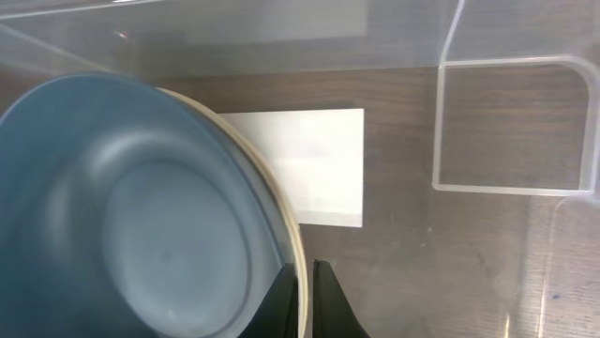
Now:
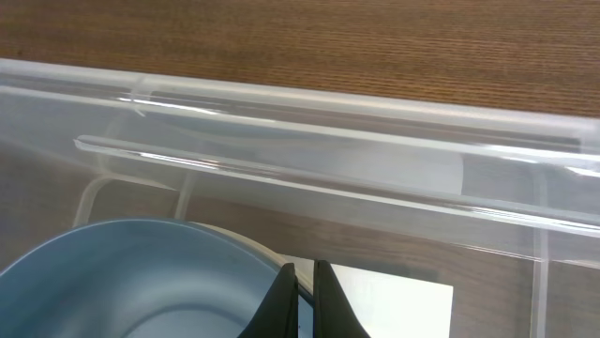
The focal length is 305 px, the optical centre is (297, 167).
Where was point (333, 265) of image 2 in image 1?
[263, 112]
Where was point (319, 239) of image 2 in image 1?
[248, 94]
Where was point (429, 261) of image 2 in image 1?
[344, 93]
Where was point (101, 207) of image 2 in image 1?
hidden
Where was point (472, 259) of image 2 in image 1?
[382, 83]
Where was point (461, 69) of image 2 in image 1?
out of view
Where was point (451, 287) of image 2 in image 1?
[361, 110]
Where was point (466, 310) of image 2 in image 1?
[379, 129]
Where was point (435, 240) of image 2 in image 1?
[348, 73]
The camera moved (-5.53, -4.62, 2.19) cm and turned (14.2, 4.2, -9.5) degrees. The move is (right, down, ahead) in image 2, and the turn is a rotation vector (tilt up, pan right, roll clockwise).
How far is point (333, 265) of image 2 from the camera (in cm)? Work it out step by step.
Same point in image 1: (263, 112)
Lens distortion: small
Corrected for the turn = (263, 112) rotated by (-14.2, -4.2, 9.5) degrees = (244, 181)
Parallax in x = 244 - 333 = -89 px
Pixels from centre = 244 - 297 = -53 px
Depth = (focal length * move right - pixels from centre * move ahead) / parallax = (305 * (-5.53) - (-53) * 2.19) / (-89) = (-1686.65 - (-116.07)) / (-89) = -1570.58 / (-89) = 17.6 cm
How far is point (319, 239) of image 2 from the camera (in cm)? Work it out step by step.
Same point in image 1: (248, 94)
Lens distortion: small
Corrected for the turn = (248, 94) rotated by (-14.2, -4.2, 9.5) degrees = (233, 161)
Parallax in x = 233 - 319 = -86 px
Pixels from centre = 233 - 297 = -64 px
Depth = (focal length * move right - pixels from centre * move ahead) / parallax = (305 * (-5.53) - (-64) * 2.19) / (-86) = (-1686.65 - (-140.16)) / (-86) = -1546.49 / (-86) = 18.0 cm
